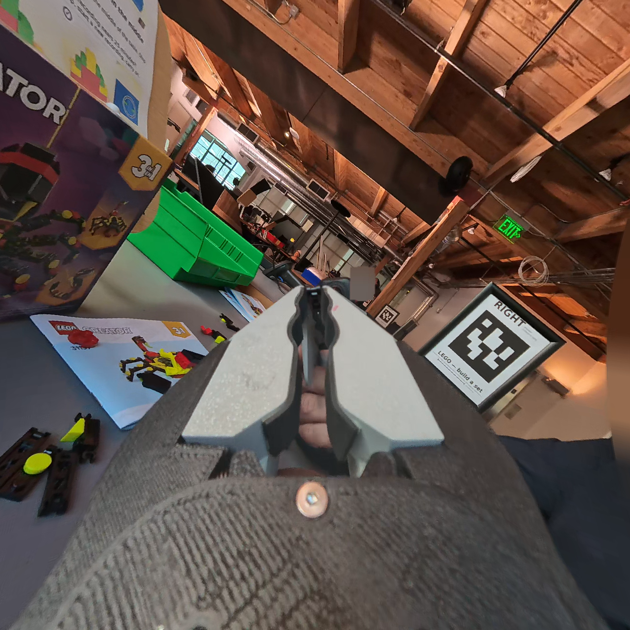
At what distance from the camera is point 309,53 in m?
3.491

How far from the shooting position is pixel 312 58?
11.507 feet

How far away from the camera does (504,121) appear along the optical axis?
116.83 inches

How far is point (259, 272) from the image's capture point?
2.830ft

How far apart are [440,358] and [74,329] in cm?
82.9

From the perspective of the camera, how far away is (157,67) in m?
0.287

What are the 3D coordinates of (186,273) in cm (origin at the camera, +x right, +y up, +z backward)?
(-19.9, 6.4, -40.8)

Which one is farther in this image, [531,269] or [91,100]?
[531,269]

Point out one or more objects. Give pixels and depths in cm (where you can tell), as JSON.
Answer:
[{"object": "grey table", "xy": [143, 272], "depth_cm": 35.1}, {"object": "instruction booklet", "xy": [102, 368], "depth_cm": 17.5}, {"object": "green bin", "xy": [204, 242]}, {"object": "partly built dark brown assembly", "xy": [44, 467], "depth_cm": 11.1}]

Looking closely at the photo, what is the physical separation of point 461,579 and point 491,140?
4.488 meters

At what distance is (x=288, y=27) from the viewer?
3.449 m

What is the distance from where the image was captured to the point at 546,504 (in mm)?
324

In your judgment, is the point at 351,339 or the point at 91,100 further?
the point at 91,100

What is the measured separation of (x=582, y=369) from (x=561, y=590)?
20.467ft

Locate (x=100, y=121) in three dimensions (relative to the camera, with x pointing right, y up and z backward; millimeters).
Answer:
(-106, 95, -131)

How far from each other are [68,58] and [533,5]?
3.431 m

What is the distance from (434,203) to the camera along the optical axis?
3851 mm

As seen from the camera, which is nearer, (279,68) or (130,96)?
(130,96)
